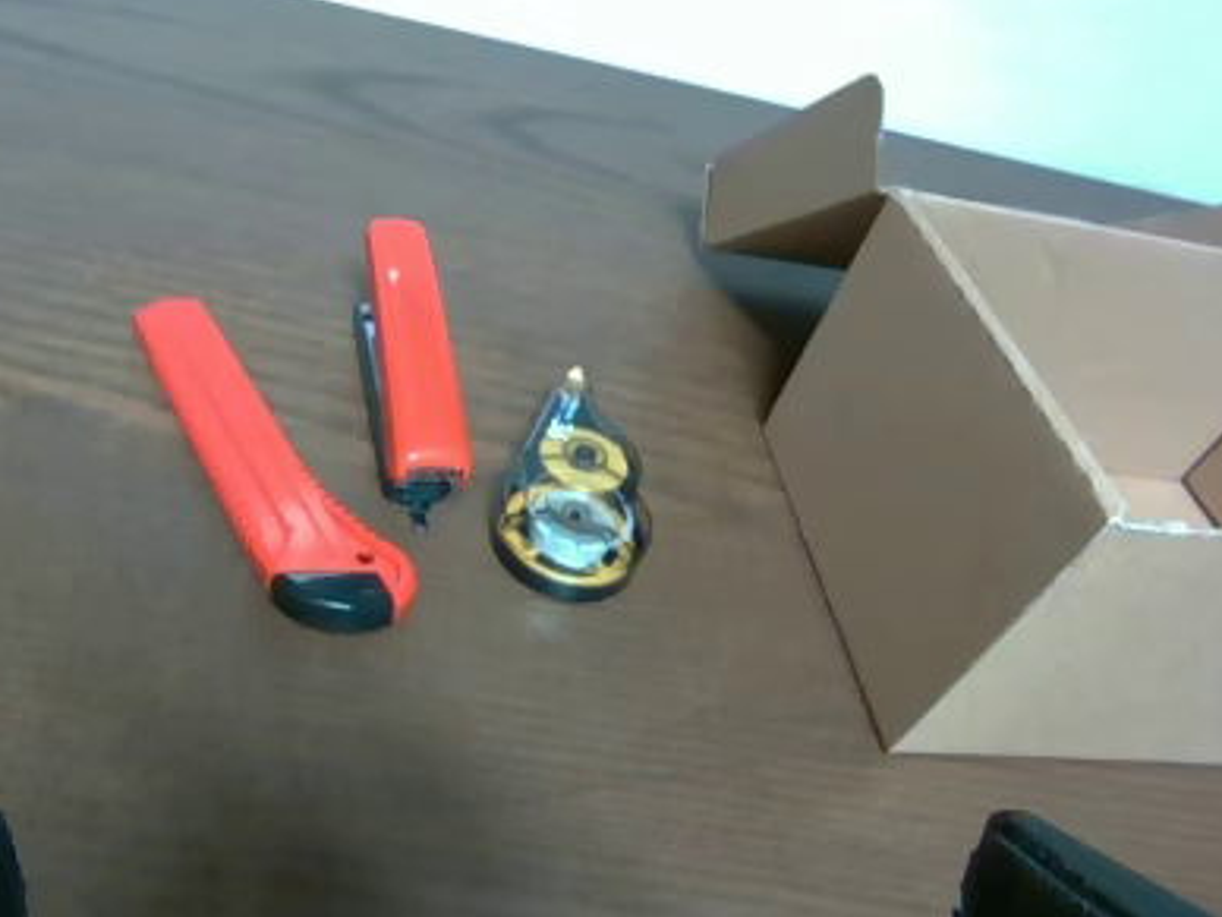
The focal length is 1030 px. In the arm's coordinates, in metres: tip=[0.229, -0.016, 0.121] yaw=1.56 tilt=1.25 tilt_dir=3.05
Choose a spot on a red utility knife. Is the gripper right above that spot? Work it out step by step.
Red utility knife: pixel (338, 578)
Spot straight below the gripper: below the picture
Gap right in the picture ≈ -0.010 m
Gap up in the picture ≈ 0.130 m
Picture right, in the arm's axes = (cos(yaw), sin(yaw)) = (cos(1.56), sin(1.56)) = (0.011, 1.000)
Picture up, in the arm's axes = (-sin(yaw), cos(yaw)) = (-1.000, 0.011)
Move = gap right × picture right + gap up × picture up = -0.010 × (0.011, 1.000) + 0.130 × (-1.000, 0.011) = (-0.130, -0.009) m
Target = tip + move = (0.229, -0.016) + (-0.130, -0.009) = (0.099, -0.025) m
Length of the move = √((-0.130)² + (-0.009)²) = 0.130 m
Lined up (within 0.02 m)? 0.130 ≥ 0.02, so no
